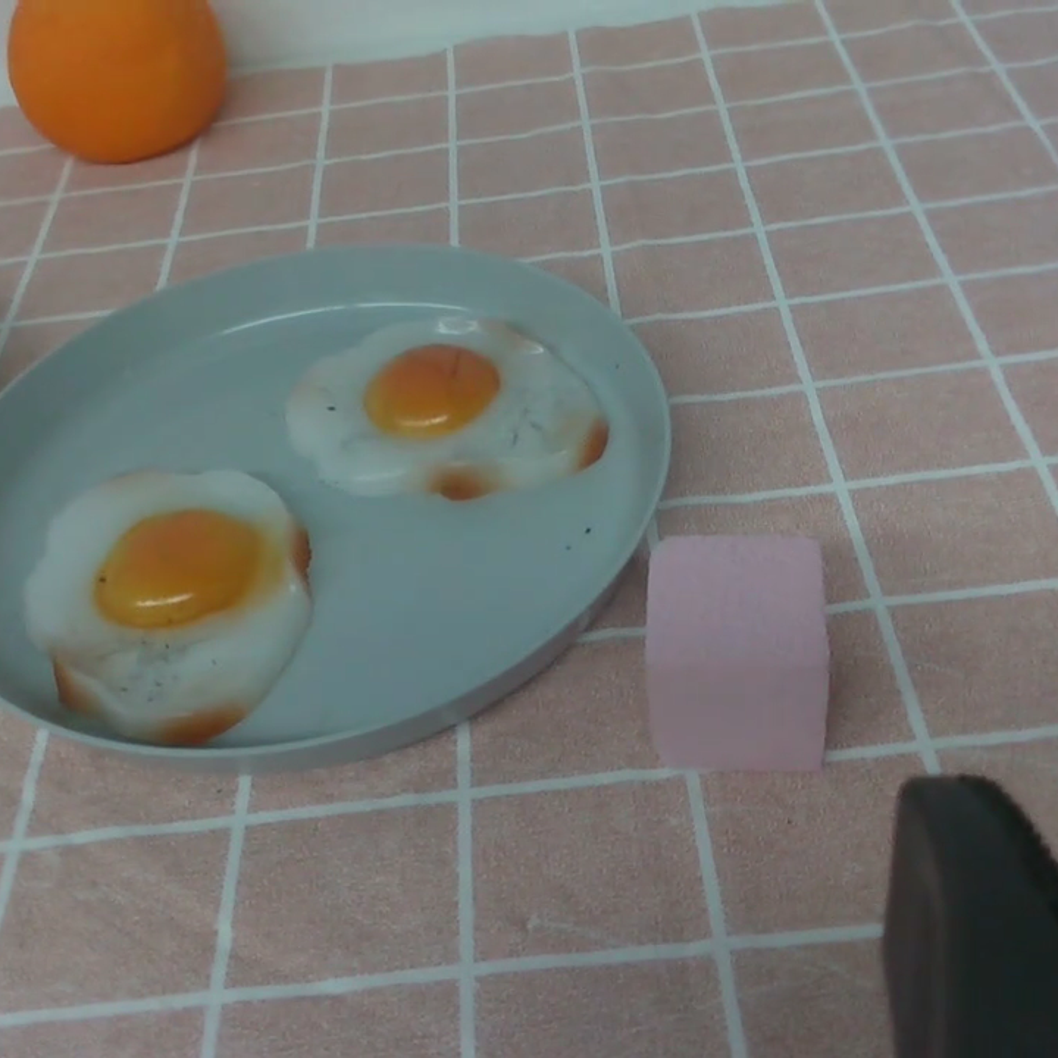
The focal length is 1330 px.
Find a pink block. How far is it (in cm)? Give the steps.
Location: (738, 656)
Edges: (736, 537), (736, 769)
Size in the image = 769 - 537 = 232 px
Physical size ~ 4.8 cm
Depth = focal length * physical size / size in the image = 1330 * 4.8 / 232 = 27.5 cm
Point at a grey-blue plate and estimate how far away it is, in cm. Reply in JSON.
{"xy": [457, 585], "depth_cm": 31.7}
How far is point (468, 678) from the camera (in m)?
0.297
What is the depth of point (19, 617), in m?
0.323
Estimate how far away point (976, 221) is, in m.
0.403
